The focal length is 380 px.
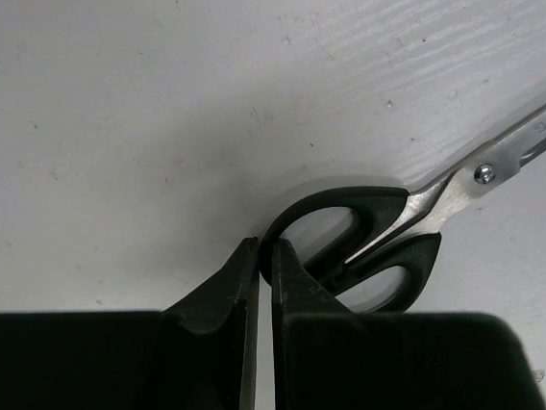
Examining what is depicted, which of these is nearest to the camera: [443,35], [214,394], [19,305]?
[214,394]

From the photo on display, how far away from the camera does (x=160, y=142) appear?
0.442 ft

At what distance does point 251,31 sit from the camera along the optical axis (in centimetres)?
11.6

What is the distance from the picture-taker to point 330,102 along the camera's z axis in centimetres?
12.3

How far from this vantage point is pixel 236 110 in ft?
0.42

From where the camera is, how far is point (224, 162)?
13.6 centimetres

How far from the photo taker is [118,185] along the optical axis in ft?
0.47

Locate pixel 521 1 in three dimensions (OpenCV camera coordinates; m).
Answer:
(0.072, -0.059, 0.105)

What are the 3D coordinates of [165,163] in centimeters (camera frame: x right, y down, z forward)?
(-3.9, -1.5, 13.8)

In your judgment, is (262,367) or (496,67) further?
(262,367)

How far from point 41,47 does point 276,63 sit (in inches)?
3.04

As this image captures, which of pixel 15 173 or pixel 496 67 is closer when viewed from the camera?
pixel 496 67

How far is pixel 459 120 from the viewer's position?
0.12m

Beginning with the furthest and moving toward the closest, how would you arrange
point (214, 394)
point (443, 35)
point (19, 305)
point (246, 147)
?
1. point (19, 305)
2. point (246, 147)
3. point (443, 35)
4. point (214, 394)

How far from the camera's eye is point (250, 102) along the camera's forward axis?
12.5cm

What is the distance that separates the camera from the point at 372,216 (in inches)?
5.33

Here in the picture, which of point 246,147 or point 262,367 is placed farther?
point 262,367

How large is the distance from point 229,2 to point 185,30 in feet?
0.05

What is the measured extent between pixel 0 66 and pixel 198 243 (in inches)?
3.57

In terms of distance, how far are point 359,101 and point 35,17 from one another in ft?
0.35

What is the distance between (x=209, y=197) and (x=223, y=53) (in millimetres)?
51

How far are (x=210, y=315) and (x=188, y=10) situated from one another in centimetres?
9.2

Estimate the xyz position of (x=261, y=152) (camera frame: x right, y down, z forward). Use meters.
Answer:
(-0.004, -0.018, 0.133)
